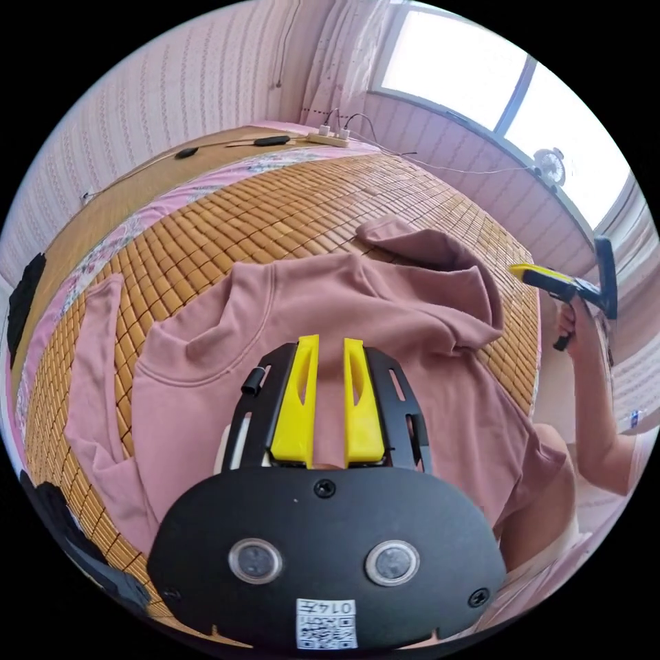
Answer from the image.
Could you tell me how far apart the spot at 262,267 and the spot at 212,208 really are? Taking depth into account, the spot at 262,267 and the spot at 212,208 are 9 inches apart.
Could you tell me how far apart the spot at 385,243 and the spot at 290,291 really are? Taking depth into account, the spot at 385,243 and the spot at 290,291 are 7 inches apart.
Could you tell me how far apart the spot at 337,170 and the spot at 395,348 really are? Taking depth into account, the spot at 337,170 and the spot at 395,348 are 22 inches apart.
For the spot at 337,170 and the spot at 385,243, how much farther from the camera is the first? Subtracting the depth of the spot at 385,243 from that of the spot at 337,170 gives 6 inches.
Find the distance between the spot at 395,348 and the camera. The estimated depth of the spot at 395,348 from the camera is 8 inches.
